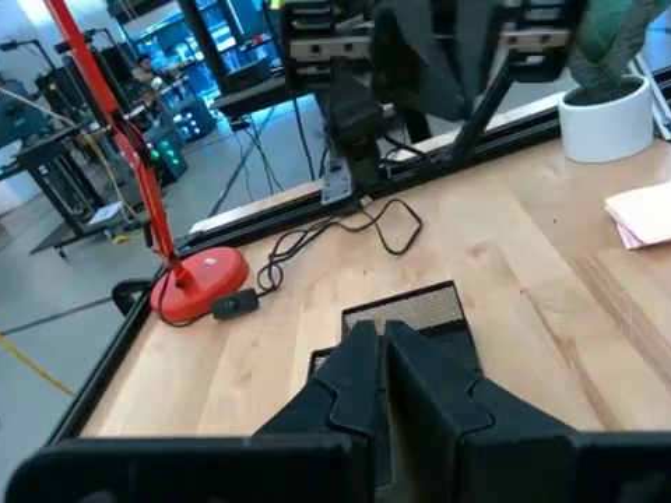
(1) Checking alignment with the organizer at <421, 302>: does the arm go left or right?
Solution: right
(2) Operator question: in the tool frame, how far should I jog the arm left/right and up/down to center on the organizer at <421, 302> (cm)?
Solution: right by 7.8, down by 14.6
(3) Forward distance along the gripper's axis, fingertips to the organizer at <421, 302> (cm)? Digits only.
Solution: 32.3
